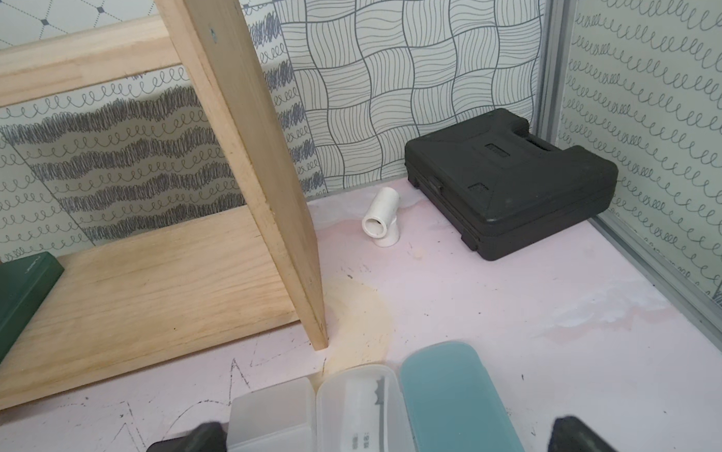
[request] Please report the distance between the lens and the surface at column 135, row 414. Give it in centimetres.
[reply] 35.6 cm
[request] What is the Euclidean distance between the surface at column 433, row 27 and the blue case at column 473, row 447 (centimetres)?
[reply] 49.9 cm
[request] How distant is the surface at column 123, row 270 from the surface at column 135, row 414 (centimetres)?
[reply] 15.3 cm
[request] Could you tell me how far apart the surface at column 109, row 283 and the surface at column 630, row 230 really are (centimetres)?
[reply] 63.6 cm
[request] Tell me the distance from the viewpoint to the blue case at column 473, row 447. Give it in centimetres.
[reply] 25.5 cm
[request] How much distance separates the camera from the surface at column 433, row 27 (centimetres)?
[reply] 51.3 cm
